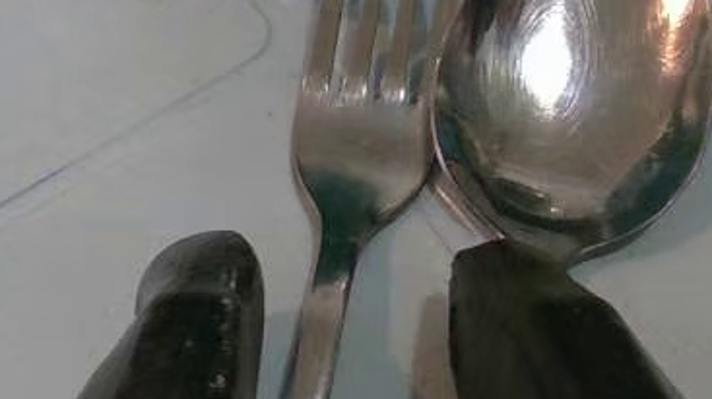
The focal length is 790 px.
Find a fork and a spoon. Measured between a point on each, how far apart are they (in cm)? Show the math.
Fork: pixel (357, 134), depth ≈ 12.3 cm
Spoon: pixel (581, 55), depth ≈ 11.8 cm
Offset in the image plane ≈ 3.5 cm
Depth offset = 12.3 − 11.8 = 0.5 cm
Straight-line distance = √(offset in the image plane² + depth offset²) = √(3.5² + 0.5²) = 3.5 cm
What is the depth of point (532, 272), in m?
0.094
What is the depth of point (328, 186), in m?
0.118
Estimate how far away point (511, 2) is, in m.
0.124
